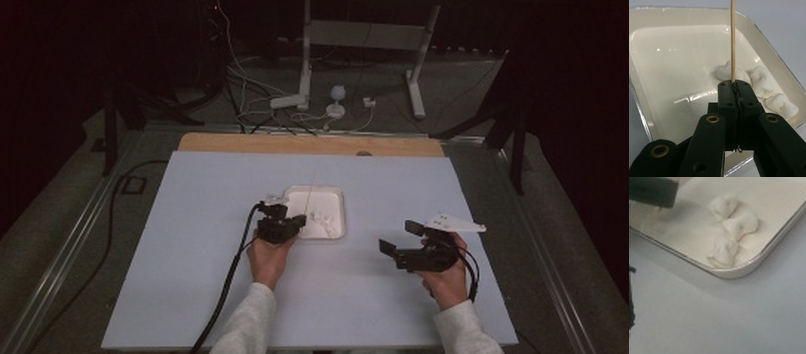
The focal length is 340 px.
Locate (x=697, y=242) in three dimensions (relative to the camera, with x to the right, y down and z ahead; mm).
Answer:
(-17, -20, 288)

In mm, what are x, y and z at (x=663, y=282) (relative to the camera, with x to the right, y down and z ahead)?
(-42, 13, 270)

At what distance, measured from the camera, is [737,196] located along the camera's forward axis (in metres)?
0.313

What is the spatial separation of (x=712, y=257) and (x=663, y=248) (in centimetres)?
5.1

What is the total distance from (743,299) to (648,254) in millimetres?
103

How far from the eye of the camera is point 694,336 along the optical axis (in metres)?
0.230

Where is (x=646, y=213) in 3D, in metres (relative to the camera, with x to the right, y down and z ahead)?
(-0.068, -0.051, 0.327)

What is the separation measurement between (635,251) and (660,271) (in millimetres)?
40

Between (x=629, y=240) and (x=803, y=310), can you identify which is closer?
(x=803, y=310)

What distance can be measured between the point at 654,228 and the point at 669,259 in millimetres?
46

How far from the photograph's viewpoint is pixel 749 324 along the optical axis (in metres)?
0.224

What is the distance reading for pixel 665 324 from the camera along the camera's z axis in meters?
0.243

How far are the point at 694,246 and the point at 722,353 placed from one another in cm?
10.2

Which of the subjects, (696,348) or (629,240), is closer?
(696,348)

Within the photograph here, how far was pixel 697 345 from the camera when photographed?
225 millimetres

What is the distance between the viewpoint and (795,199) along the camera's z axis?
28.9cm

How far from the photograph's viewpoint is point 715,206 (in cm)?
28.8

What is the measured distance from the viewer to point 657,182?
10.57 inches

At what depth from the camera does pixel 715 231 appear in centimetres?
29.0

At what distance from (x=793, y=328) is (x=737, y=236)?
9.7 cm
